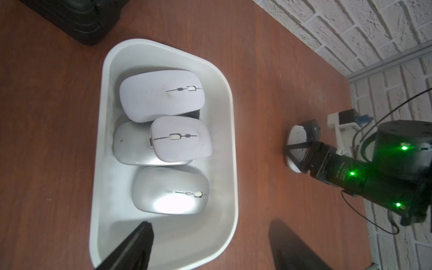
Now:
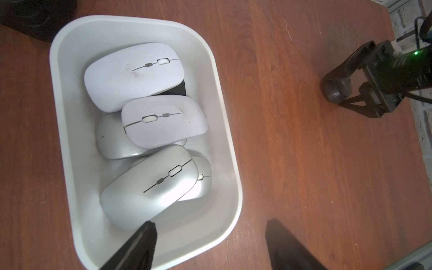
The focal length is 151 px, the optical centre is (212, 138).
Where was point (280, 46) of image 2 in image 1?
[274, 91]
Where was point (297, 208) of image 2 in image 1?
hidden
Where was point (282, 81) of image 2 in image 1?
[273, 120]
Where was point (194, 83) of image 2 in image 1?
[207, 110]
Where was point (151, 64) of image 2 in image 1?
[182, 89]
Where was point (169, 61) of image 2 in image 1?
[195, 89]
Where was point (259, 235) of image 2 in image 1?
[241, 254]
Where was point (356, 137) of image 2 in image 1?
hidden
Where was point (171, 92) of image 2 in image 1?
[192, 115]
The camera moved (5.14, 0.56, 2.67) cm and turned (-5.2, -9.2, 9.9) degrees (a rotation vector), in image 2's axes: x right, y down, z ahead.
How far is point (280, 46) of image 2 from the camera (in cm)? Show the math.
Match in image 1: (274, 91)
Lens distortion: small, but non-square pixels can throw off triangulation
Depth by eye ≈ 32.8 cm
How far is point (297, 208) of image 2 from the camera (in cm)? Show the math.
Match in image 1: hidden, so can't triangulate
Depth by eye ≈ 28.6 cm
